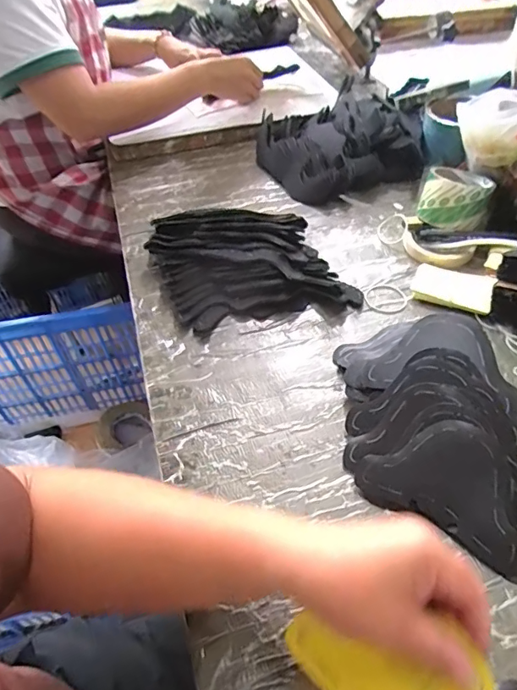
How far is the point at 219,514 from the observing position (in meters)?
0.32

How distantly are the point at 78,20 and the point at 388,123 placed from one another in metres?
0.51

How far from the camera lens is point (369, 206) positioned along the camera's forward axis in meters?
0.70

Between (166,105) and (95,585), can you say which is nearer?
(95,585)

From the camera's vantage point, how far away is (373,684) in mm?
298

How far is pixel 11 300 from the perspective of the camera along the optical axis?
60.44 inches

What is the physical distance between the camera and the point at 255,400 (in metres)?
0.49

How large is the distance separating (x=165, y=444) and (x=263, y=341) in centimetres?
15.7

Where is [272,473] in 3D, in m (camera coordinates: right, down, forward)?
(0.013, 0.115, 0.439)

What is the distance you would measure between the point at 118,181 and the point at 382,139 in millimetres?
418

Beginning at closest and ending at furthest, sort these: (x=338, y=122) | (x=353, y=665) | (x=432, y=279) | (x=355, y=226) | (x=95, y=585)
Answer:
(x=353, y=665) < (x=95, y=585) < (x=432, y=279) < (x=355, y=226) < (x=338, y=122)

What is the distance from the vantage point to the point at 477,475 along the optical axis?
395mm

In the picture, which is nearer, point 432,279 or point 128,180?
point 432,279

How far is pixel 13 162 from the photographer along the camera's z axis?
2.645 feet

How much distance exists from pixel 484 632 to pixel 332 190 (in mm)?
557

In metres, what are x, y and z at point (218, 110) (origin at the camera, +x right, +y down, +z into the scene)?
(-0.074, -0.440, 0.876)

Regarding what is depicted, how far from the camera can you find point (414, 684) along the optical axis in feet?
0.96

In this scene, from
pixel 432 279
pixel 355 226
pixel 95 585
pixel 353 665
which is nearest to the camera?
pixel 353 665

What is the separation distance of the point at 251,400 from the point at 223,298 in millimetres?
139

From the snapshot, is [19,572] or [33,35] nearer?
[19,572]

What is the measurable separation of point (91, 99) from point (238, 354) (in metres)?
0.47

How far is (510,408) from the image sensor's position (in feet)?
1.40

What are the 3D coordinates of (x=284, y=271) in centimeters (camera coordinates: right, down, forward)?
(3.2, -8.9, 56.9)
